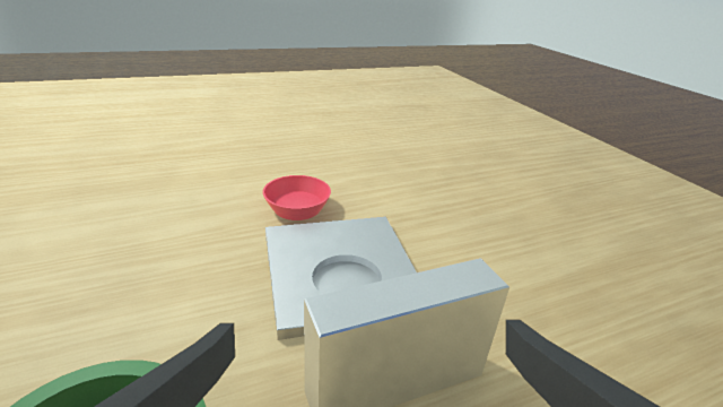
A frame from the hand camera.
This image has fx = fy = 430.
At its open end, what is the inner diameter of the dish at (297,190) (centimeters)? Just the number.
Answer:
5
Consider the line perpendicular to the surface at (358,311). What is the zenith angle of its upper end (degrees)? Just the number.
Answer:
0
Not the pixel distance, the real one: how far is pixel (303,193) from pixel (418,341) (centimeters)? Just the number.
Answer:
22
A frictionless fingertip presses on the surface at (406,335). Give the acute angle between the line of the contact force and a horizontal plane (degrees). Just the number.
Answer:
0
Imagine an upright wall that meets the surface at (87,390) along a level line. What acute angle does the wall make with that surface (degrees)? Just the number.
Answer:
0
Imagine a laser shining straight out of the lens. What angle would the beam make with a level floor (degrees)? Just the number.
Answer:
31
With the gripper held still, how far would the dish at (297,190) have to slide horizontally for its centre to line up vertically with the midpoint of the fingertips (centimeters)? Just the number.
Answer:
22
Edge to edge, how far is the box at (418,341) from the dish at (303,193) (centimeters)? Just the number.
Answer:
15
